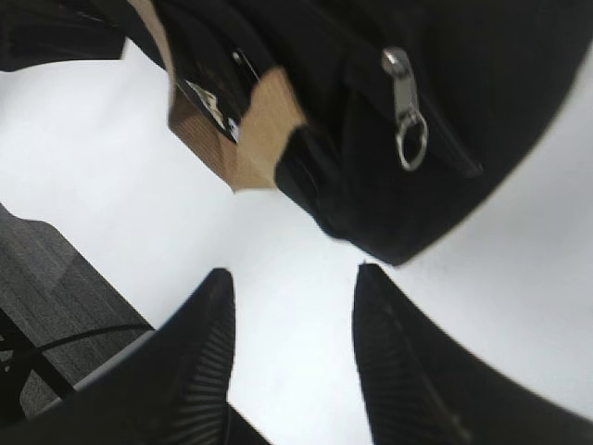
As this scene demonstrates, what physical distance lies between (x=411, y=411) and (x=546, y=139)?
0.893ft

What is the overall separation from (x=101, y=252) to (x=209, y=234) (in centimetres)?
11.3

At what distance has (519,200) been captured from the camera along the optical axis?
0.299m

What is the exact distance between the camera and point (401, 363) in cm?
8.2

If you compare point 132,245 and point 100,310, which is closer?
point 132,245

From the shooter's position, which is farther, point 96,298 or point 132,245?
point 96,298

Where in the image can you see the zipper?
(405, 103)

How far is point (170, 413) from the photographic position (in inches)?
2.39

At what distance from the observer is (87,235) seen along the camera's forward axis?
422mm

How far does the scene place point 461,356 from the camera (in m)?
0.080

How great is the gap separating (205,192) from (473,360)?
1.061ft

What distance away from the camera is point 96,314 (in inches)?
57.72

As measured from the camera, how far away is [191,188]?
1.268ft

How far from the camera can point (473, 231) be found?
0.308 meters

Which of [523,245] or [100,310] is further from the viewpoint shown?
[100,310]

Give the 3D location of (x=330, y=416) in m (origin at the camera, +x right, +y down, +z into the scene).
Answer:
(0.023, 0.155, 0.337)

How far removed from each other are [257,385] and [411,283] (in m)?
0.146

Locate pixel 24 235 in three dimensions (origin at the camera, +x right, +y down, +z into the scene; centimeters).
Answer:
(-94.8, 10.2, 158.7)
